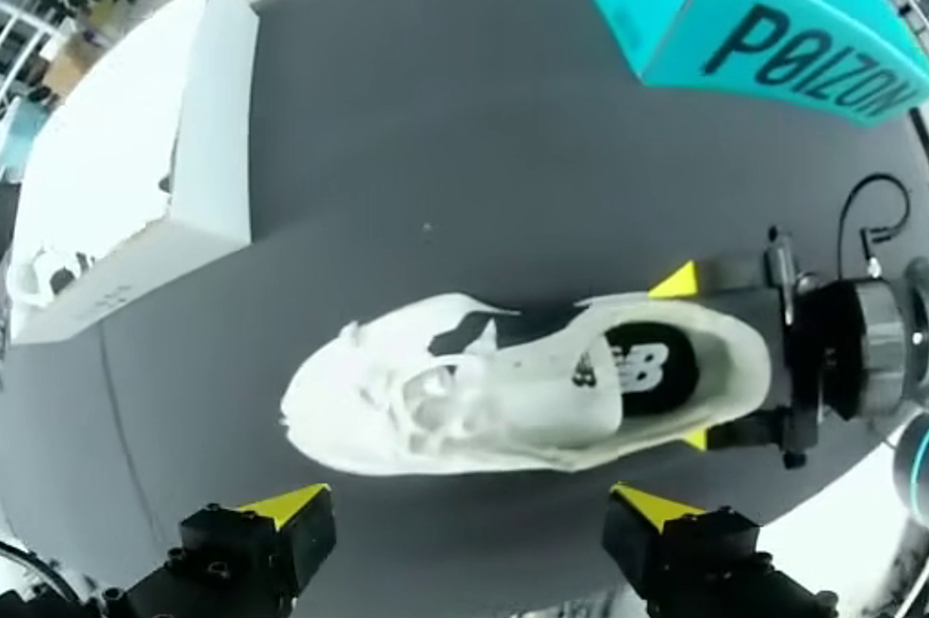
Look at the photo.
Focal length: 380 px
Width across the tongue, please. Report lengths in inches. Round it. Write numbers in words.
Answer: two inches
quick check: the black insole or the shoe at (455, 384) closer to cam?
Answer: the shoe
